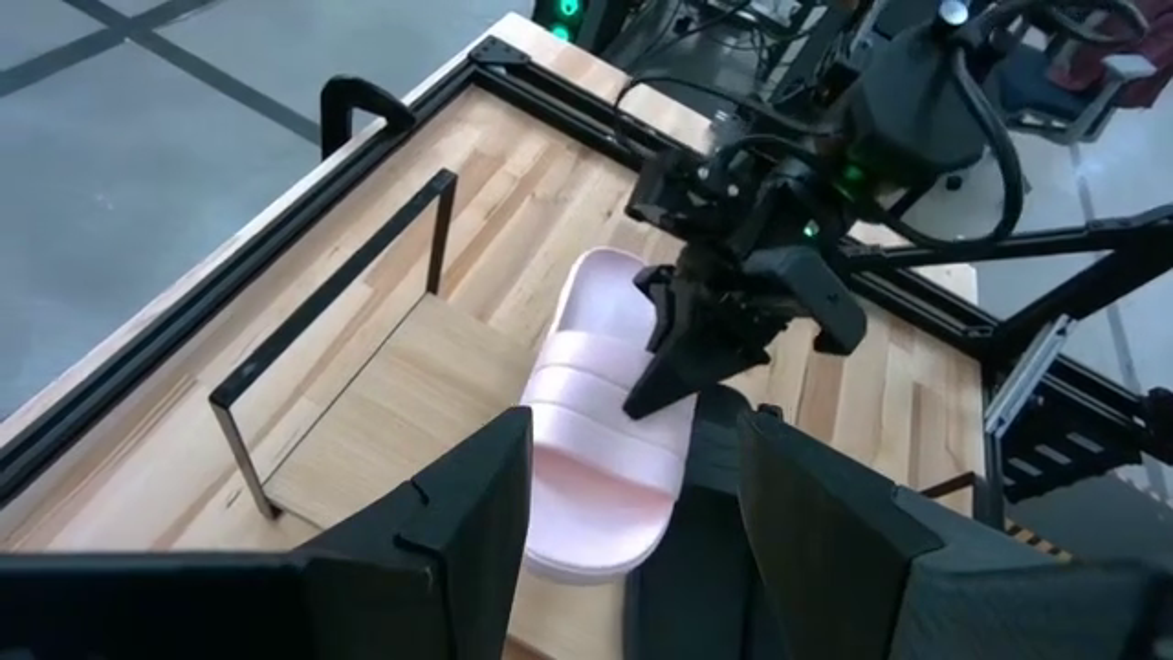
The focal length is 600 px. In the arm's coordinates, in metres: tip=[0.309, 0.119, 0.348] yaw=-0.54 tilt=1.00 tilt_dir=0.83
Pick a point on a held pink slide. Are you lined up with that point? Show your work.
Held pink slide: pixel (596, 440)
Going straight down, the gripper lands: below the image
Offset right in the image ≈ 0.052 m
Offset up in the image ≈ 0.099 m
Image right, in the arm's axes = (cos(yaw), sin(yaw)) = (cos(-0.54), sin(-0.54)) = (0.858, -0.514)
Image up, in the arm's axes = (-sin(yaw), cos(yaw)) = (0.514, 0.858)
Move = offset right · image right + offset up · image up = 0.052 · (0.858, -0.514) + 0.099 · (0.514, 0.858) = (0.096, 0.058) m
New position = tip + move = (0.309, 0.119) + (0.096, 0.058) = (0.405, 0.177) m
Distance to move = √(0.096² + 0.058²) = 0.112 m
Lined up (within 0.02 m)? 0.112 ≥ 0.02, so no
